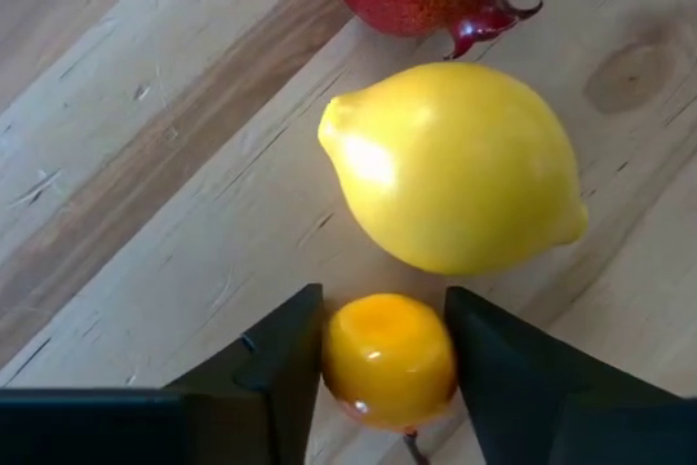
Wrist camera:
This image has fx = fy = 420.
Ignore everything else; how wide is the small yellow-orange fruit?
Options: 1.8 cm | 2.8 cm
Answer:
2.8 cm
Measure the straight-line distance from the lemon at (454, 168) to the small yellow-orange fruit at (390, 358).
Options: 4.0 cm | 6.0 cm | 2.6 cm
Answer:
4.0 cm
